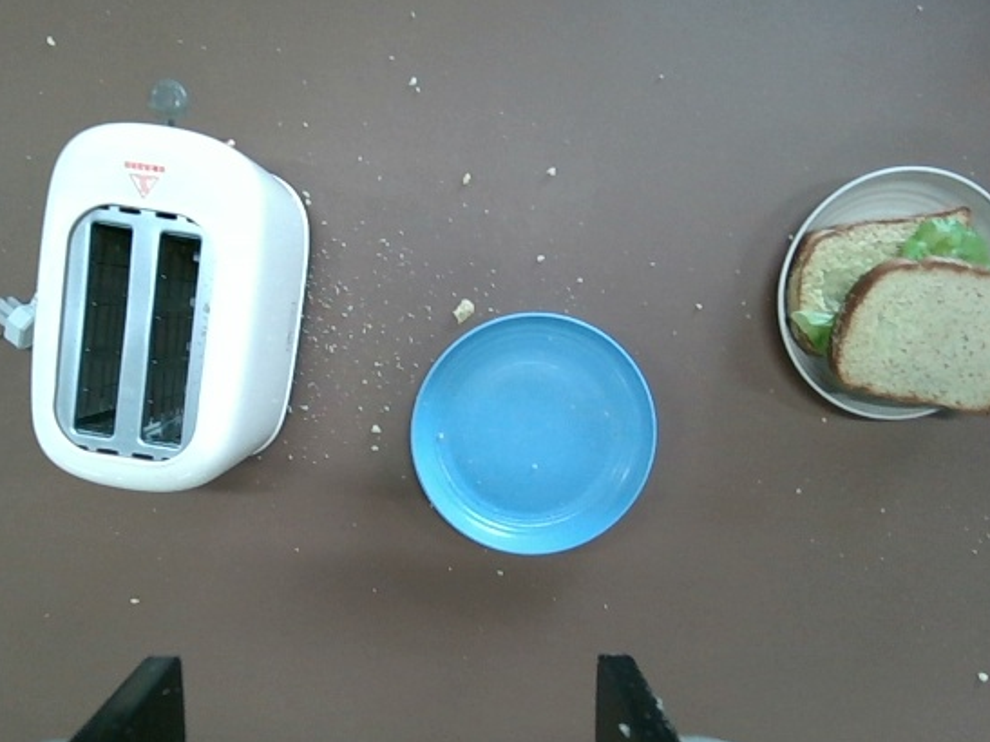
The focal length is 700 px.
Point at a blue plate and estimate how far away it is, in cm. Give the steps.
Pixel: (533, 426)
Edge pixels: (411, 433), (656, 433)
Size in pixels = 656 - 411 = 245 px
Physical size: about 19.8 cm
Depth = focal length * physical size / size in pixels = 700 * 19.8 / 245 = 56.6 cm
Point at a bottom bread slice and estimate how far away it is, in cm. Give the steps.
Pixel: (923, 326)
Edge pixels: (914, 402), (933, 260)
Size in pixels = sqrt((933 - 914)^2 + (402 - 260)^2) = 143 px
Physical size: about 11.1 cm
Depth = focal length * physical size / size in pixels = 700 * 11.1 / 143 = 54.3 cm
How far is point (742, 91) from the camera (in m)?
0.552
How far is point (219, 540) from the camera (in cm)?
60.1
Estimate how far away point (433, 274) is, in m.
0.571
